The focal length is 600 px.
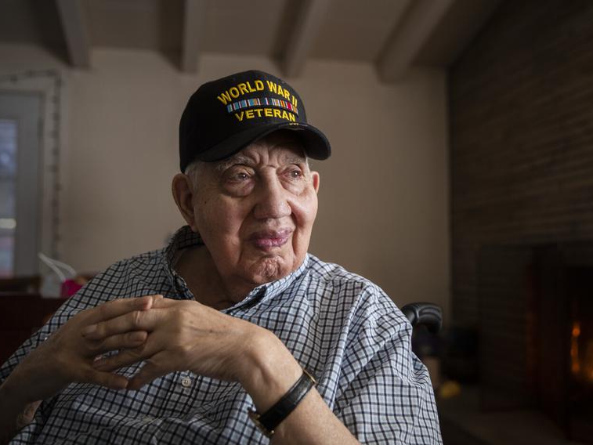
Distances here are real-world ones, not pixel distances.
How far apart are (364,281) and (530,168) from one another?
3.57m

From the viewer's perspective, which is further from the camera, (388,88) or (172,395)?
(388,88)

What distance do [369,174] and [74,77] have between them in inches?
110

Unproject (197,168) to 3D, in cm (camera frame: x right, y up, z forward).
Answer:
(-20, 11, 120)

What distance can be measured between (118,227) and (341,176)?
6.82 ft

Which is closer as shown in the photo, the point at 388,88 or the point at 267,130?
the point at 267,130

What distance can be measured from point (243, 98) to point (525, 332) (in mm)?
3730

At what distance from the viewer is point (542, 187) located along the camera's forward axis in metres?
4.21

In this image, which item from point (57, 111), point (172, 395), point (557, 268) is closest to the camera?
point (172, 395)

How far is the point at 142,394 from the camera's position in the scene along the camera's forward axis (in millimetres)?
1065

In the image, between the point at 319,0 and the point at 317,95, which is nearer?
the point at 319,0

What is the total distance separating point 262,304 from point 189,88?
15.0 feet

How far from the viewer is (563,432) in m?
3.47

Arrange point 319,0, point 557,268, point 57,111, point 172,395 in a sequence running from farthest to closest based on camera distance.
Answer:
point 57,111, point 319,0, point 557,268, point 172,395

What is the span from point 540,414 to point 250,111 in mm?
3756

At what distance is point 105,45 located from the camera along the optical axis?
5.25 metres

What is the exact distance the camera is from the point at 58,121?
519 centimetres

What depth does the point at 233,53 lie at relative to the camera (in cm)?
546

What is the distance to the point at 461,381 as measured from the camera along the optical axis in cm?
504

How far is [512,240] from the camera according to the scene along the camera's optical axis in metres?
4.61

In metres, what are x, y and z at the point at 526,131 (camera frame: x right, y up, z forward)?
(1.70, 0.67, 4.40)

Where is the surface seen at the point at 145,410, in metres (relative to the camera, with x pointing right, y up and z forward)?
(-0.27, -0.33, 1.06)

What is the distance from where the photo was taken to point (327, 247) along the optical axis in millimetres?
5608
